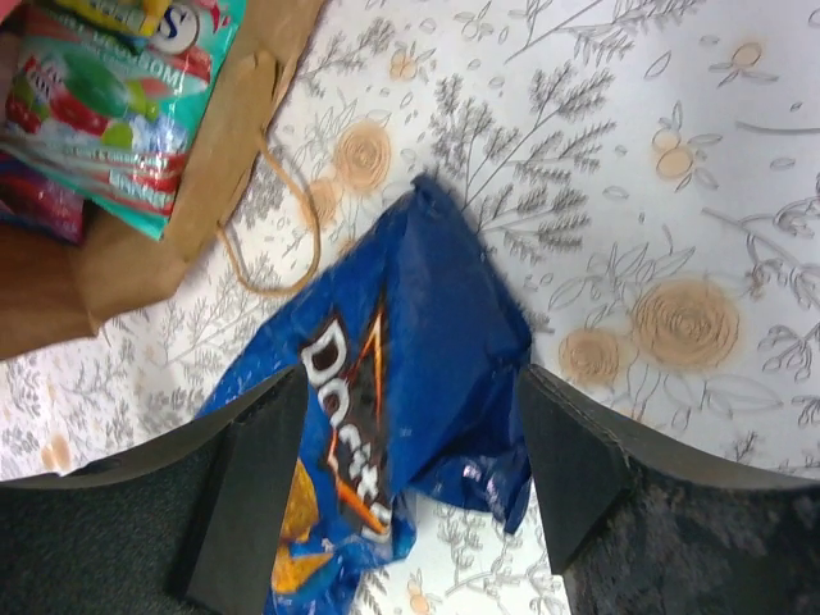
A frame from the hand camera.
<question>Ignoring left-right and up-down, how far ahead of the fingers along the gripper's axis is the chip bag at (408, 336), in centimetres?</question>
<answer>4.9 cm</answer>
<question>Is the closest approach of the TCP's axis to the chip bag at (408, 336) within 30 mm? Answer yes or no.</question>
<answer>no</answer>
